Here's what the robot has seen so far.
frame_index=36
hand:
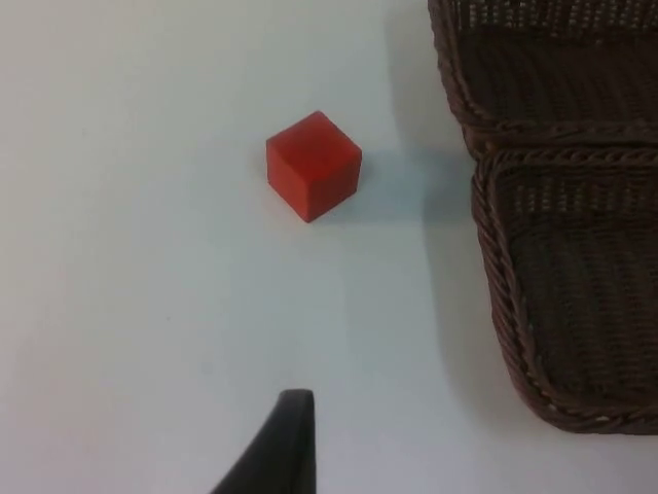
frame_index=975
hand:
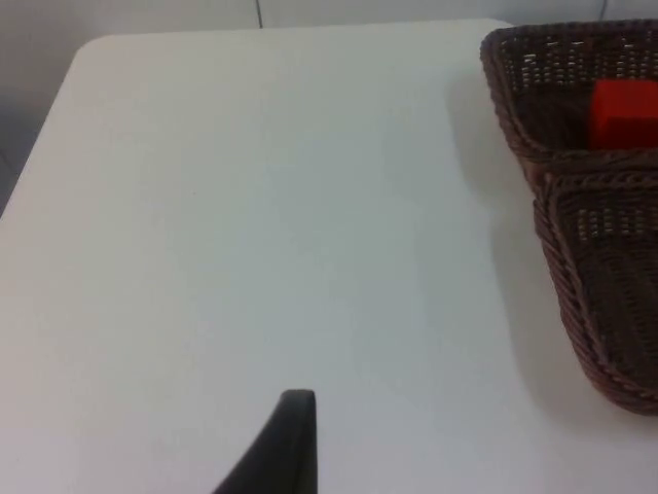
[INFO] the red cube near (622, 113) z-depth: 51 centimeters
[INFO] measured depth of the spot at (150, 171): 60 centimeters
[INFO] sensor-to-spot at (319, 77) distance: 68 centimeters
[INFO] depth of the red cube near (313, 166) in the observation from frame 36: 43 centimeters
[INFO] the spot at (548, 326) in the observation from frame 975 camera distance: 47 centimeters
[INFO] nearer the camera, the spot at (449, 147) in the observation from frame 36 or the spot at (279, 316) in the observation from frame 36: the spot at (279, 316) in the observation from frame 36
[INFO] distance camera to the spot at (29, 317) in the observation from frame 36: 41 centimeters
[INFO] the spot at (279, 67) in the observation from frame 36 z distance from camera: 54 centimeters
